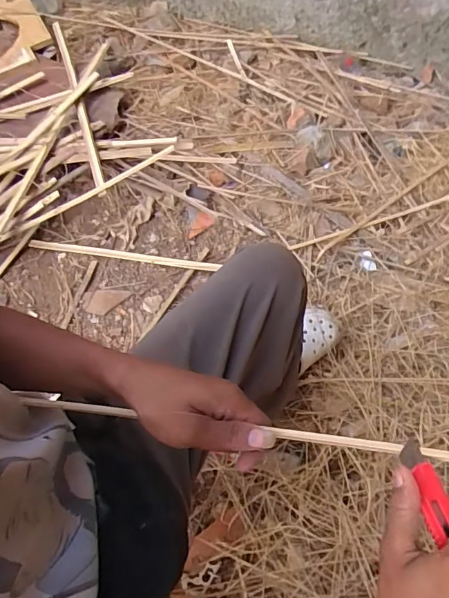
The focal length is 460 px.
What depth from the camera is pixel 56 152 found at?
47.61 inches

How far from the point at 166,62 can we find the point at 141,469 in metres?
1.312

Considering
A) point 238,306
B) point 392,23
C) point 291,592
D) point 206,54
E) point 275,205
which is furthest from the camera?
point 206,54

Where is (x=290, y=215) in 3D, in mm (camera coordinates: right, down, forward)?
(166, -212, 1155)

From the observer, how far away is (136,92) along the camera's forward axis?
1.357 metres

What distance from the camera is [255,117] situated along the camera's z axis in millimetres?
1278

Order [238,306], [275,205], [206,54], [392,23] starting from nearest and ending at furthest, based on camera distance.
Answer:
[238,306]
[275,205]
[392,23]
[206,54]

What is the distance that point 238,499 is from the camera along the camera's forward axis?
2.746 ft

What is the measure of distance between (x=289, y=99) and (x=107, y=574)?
124.8 centimetres

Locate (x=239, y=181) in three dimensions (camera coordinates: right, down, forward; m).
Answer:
(0.039, -0.311, 1.212)

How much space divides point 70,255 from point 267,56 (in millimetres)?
893

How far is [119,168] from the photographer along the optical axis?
1228mm

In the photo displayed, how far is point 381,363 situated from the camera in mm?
959

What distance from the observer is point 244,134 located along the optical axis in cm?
125.5

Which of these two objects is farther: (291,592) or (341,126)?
(341,126)

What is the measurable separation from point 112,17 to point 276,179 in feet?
2.927

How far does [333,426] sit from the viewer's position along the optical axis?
898 mm

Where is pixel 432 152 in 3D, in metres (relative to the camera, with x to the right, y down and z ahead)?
(0.537, -0.380, 1.186)

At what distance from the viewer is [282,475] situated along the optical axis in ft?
2.741

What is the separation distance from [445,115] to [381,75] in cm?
24.4

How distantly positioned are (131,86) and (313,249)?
757mm

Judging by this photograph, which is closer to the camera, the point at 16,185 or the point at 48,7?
the point at 16,185

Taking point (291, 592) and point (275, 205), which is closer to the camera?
point (291, 592)
